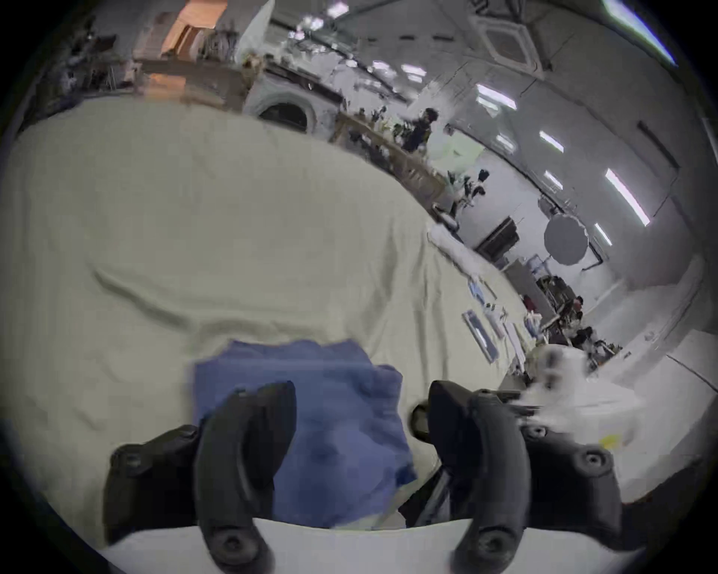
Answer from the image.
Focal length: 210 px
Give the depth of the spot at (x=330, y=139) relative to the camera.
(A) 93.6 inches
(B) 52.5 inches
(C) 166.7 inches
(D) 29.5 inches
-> (B) 52.5 inches
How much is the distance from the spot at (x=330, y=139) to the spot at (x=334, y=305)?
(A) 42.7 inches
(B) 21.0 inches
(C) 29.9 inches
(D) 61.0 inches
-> (D) 61.0 inches
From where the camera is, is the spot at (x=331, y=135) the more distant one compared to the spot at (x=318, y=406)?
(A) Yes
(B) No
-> (A) Yes
